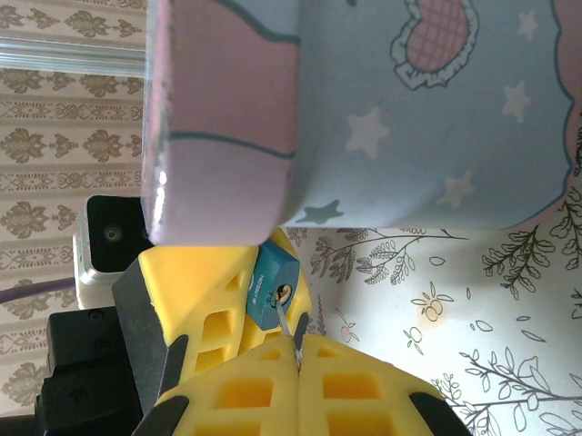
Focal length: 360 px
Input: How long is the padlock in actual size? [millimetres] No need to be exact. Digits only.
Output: 26
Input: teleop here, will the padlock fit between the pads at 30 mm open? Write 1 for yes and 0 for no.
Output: 1
